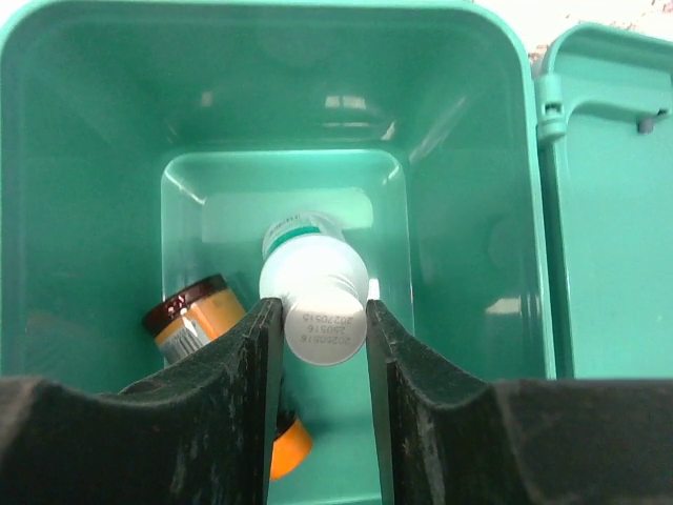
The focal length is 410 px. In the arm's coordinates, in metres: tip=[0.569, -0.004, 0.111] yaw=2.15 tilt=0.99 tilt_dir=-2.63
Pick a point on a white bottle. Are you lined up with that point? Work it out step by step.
White bottle: pixel (313, 276)
Going straight down, the gripper lands at: (323, 309)
Gap right in the picture ≈ -0.003 m
Gap up in the picture ≈ 0.012 m
Picture right, in the arm's axes = (cos(yaw), sin(yaw)) = (cos(2.15), sin(2.15)) = (-0.547, 0.837)
Picture up, in the arm's axes = (-sin(yaw), cos(yaw)) = (-0.837, -0.547)
Move = gap right × picture right + gap up × picture up = -0.003 × (-0.547, 0.837) + 0.012 × (-0.837, -0.547) = (-0.008, -0.009) m
Target = tip + move = (0.569, -0.004) + (-0.008, -0.009) = (0.561, -0.013) m
Distance to move = √((-0.008)² + (-0.009)²) = 0.012 m
Lined up (within 0.02 m)? 0.012 < 0.02, so yes
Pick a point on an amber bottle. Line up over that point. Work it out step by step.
Amber bottle: pixel (195, 314)
Going straight down, the gripper lands at: (323, 309)
Gap right in the picture ≈ -0.056 m
Gap up in the picture ≈ -0.002 m
Picture right, in the arm's axes = (cos(yaw), sin(yaw)) = (cos(2.15), sin(2.15)) = (-0.547, 0.837)
Picture up, in the arm's axes = (-sin(yaw), cos(yaw)) = (-0.837, -0.547)
Move = gap right × picture right + gap up × picture up = -0.056 × (-0.547, 0.837) + (-0.002) × (-0.837, -0.547) = (0.032, -0.046) m
Target = tip + move = (0.569, -0.004) + (0.032, -0.046) = (0.601, -0.050) m
Distance to move = √(0.032² + (-0.046)²) = 0.056 m
Already lined up (within 0.02 m)? 0.056 ≥ 0.02, so no
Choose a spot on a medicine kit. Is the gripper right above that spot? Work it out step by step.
Medicine kit: pixel (96, 158)
Going straight down, the gripper lands at: (323, 309)
Gap right in the picture ≈ -0.088 m
Gap up in the picture ≈ 0.060 m
Picture right, in the arm's axes = (cos(yaw), sin(yaw)) = (cos(2.15), sin(2.15)) = (-0.547, 0.837)
Picture up, in the arm's axes = (-sin(yaw), cos(yaw)) = (-0.837, -0.547)
Move = gap right × picture right + gap up × picture up = -0.088 × (-0.547, 0.837) + 0.060 × (-0.837, -0.547) = (-0.002, -0.106) m
Target = tip + move = (0.569, -0.004) + (-0.002, -0.106) = (0.567, -0.110) m
Distance to move = √((-0.002)² + (-0.106)²) = 0.106 m
Lined up (within 0.02 m)? 0.106 ≥ 0.02, so no
